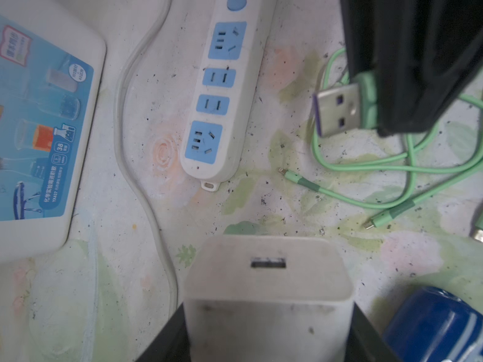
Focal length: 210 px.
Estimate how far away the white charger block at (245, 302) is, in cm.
6.2
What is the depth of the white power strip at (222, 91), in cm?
20.3
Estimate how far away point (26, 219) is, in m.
0.230
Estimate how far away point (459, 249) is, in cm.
14.6
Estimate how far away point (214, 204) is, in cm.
21.3
